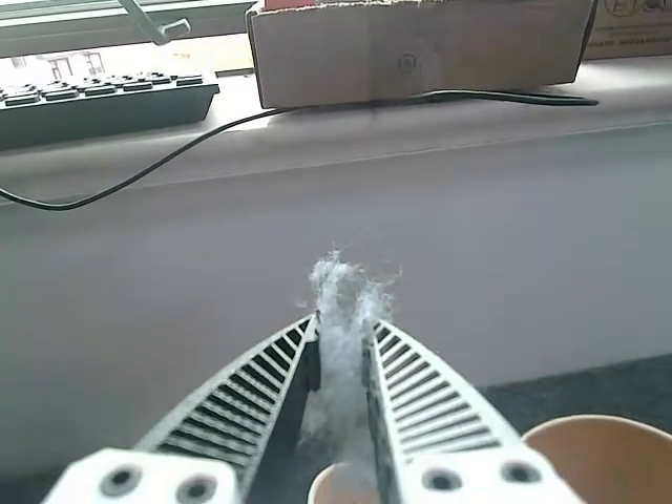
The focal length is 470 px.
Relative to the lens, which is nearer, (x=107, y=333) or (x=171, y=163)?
(x=171, y=163)

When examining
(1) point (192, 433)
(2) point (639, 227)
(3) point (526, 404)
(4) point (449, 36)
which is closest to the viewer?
(1) point (192, 433)

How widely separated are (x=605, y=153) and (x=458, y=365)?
20.3cm

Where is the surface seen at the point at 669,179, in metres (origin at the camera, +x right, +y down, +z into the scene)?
(0.244, -0.053, 0.347)

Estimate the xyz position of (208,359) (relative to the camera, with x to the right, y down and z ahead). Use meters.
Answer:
(-0.099, 0.084, 0.369)

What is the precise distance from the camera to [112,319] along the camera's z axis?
0.340m

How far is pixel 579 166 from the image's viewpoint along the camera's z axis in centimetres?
33.0

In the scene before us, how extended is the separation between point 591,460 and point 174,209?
0.853ft

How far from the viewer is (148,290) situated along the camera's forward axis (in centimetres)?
33.3

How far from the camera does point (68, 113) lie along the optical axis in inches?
9.92

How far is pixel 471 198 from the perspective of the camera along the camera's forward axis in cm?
33.2

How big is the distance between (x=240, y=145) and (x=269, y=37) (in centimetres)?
5.7

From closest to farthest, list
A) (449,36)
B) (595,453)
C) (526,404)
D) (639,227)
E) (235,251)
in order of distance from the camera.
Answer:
(595,453) → (449,36) → (235,251) → (639,227) → (526,404)

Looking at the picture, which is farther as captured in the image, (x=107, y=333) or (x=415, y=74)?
(x=107, y=333)

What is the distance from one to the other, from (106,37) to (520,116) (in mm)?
550

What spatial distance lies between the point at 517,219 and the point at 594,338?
15.9 cm

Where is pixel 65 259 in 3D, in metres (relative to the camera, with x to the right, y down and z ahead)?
(-0.178, 0.006, 0.313)

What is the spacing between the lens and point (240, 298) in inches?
13.67

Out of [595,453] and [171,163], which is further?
[171,163]

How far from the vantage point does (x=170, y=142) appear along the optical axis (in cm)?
25.4

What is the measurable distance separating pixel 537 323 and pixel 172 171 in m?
0.314

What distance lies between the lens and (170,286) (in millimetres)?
334

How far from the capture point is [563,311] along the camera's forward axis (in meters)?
0.400
